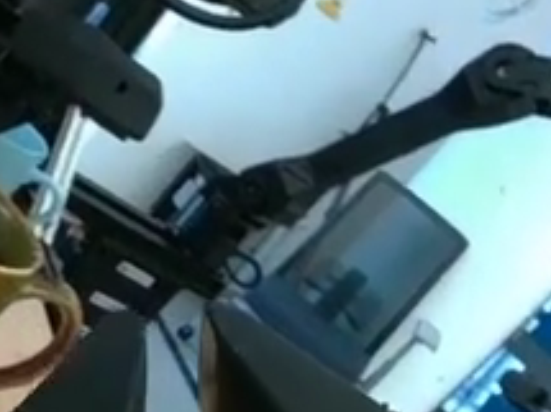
Q1. Find the depth of point 357,67.
A1. 302 centimeters.

Q2. How far do you reckon point 142,83 is from point 260,410?
A2. 27 centimeters.

Q3. If you measured straight from point 357,67 to point 357,52 with a ruler, what would you get?
A3. 5 centimeters.

Q4. I want to know how far point 142,83 is from the camera.
A4. 33 centimeters.

Q5. What's the camera depth reading for point 357,52?
A5. 300 centimeters.

